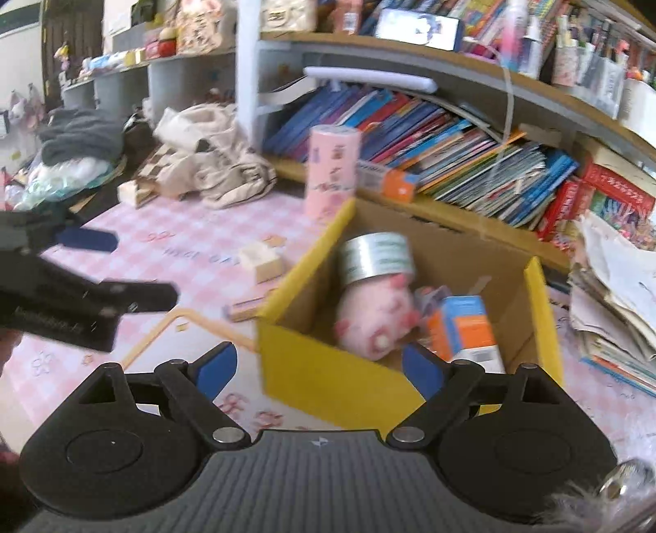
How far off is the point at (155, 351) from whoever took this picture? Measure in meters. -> 0.306m.
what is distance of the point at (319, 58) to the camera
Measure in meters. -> 0.673m.
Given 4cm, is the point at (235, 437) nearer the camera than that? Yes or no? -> No.
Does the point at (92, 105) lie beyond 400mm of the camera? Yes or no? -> Yes.
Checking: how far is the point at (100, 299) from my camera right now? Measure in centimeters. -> 11.8cm.
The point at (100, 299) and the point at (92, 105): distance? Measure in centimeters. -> 131.4cm.
